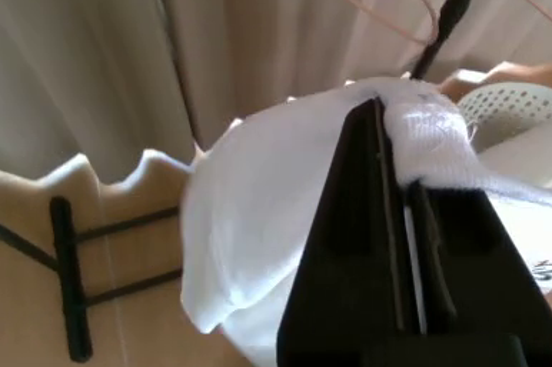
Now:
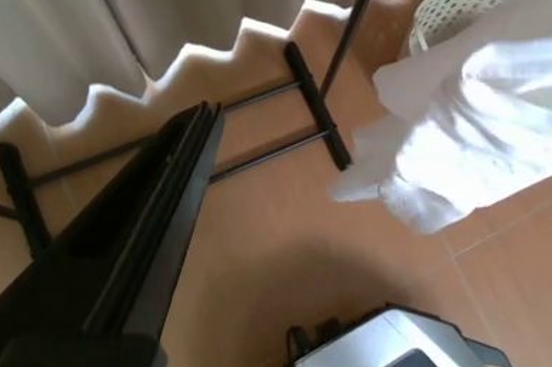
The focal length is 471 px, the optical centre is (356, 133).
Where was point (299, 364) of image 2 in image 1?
out of view
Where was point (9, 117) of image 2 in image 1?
[68, 171]
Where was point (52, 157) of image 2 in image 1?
[99, 214]
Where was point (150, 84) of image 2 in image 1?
[199, 154]
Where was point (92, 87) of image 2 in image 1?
[146, 152]
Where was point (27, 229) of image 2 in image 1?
[65, 282]
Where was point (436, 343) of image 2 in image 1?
out of view
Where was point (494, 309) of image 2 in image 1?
out of view
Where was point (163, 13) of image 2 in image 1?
[223, 91]
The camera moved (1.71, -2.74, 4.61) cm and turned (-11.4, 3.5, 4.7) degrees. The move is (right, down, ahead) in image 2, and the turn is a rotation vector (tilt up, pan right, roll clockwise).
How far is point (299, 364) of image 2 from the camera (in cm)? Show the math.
In image 1: out of view, so can't triangulate
Estimated depth: about 91.2 cm
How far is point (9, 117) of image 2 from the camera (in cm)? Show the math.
In image 1: (68, 171)
Lens distortion: too large to triangulate
Estimated depth: about 114.6 cm
